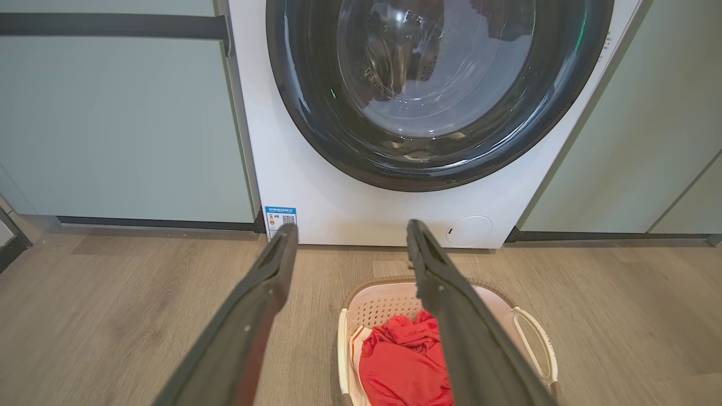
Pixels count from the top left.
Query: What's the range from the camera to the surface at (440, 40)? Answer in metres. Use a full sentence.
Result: The distance from the camera to the surface at (440, 40) is 0.425 m.
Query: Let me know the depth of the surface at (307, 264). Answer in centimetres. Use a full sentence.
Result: The camera sees the surface at (307, 264) at a depth of 66.6 cm.
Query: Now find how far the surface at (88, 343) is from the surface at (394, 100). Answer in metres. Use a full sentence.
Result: From the surface at (394, 100) to the surface at (88, 343) it is 0.716 m.
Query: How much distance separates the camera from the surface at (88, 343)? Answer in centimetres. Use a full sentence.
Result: The camera sees the surface at (88, 343) at a depth of 48.5 cm.
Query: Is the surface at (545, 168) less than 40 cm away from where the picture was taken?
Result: no
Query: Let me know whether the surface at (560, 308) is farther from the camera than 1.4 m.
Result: no
